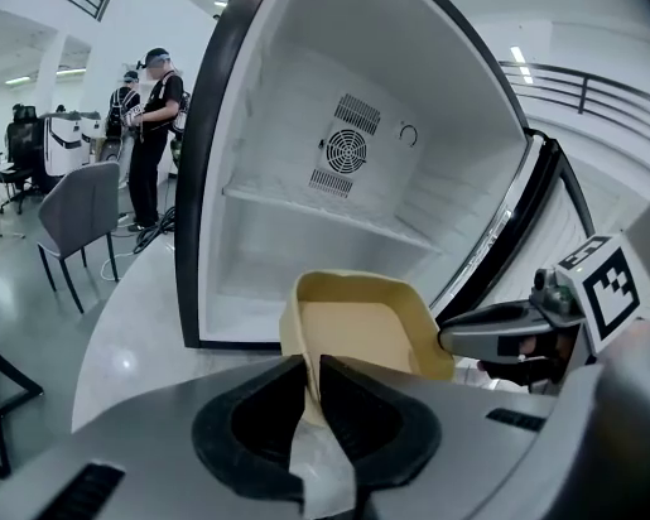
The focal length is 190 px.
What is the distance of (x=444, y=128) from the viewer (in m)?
0.31

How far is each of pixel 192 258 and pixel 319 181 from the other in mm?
276

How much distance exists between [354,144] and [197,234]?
11.98 inches

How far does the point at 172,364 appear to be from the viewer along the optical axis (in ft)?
0.63

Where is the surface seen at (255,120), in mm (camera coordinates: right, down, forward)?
(-106, -221, 249)

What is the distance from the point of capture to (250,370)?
8.0 centimetres

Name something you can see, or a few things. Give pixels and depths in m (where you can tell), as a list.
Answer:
- container [360,321]: 0.177 m
- grey chair [80,213]

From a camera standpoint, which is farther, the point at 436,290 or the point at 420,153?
the point at 420,153

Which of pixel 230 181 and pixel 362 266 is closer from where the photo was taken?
pixel 230 181

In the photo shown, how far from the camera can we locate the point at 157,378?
0.17m

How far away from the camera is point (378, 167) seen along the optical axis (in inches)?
14.47

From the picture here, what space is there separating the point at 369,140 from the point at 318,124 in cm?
10.3

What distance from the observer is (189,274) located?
14.8cm

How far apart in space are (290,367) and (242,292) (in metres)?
0.22

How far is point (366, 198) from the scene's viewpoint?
40.3 cm

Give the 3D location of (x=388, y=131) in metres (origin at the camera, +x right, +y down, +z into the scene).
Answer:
(0.128, -0.252, 0.330)

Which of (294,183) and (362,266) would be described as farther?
(362,266)

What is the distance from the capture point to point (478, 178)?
26.5cm
